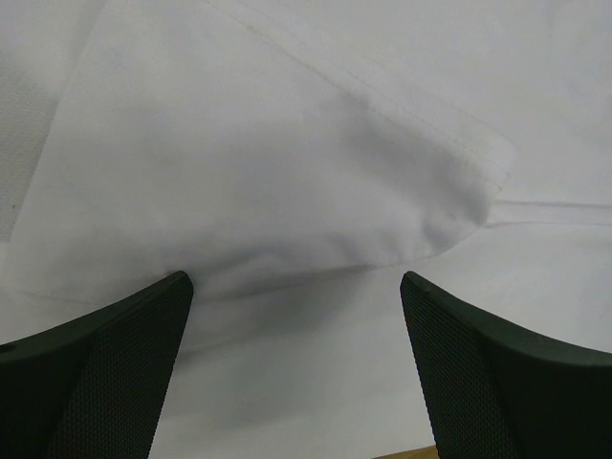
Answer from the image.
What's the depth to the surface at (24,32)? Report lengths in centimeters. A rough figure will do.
12

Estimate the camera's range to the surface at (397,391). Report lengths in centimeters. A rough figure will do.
19

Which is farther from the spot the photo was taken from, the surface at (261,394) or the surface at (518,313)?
surface at (518,313)

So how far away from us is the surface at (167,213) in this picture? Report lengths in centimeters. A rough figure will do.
15

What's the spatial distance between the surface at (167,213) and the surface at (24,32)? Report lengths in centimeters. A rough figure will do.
8

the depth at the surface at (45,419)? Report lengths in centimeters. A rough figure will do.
7

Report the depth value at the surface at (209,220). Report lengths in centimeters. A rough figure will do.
15

